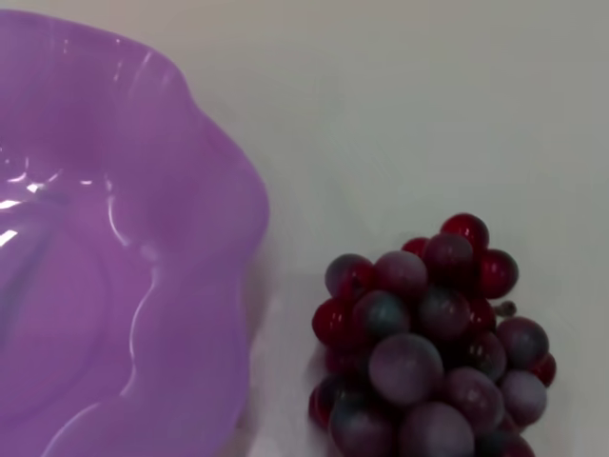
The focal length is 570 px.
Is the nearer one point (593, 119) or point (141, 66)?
point (141, 66)

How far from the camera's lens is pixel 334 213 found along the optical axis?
0.861 ft

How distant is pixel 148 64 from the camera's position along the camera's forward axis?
0.735ft

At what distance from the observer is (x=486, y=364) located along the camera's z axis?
18.5 cm

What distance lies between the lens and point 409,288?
0.20m

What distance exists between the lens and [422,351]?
17.1 centimetres

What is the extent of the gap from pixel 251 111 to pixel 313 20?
0.07 meters

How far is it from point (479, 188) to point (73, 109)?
18.3 centimetres

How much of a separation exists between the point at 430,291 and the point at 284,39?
0.591 ft

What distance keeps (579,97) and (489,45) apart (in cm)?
5.5

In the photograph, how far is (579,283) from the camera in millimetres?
252

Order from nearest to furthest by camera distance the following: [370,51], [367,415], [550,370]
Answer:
1. [367,415]
2. [550,370]
3. [370,51]

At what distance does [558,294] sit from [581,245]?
0.03 metres

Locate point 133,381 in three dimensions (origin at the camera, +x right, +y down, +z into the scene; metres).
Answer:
(-0.066, 0.056, 0.215)

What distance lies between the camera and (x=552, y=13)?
33.5cm

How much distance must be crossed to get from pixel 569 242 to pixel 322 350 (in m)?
0.12

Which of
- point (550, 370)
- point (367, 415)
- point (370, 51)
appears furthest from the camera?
point (370, 51)

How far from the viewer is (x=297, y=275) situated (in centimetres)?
24.6

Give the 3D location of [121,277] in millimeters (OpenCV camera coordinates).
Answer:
(-78, 20, 237)

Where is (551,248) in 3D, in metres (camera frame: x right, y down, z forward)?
(0.108, 0.008, 0.260)

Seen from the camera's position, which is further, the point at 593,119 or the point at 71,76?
the point at 593,119

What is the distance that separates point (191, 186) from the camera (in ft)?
0.73

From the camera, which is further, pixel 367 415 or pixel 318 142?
pixel 318 142
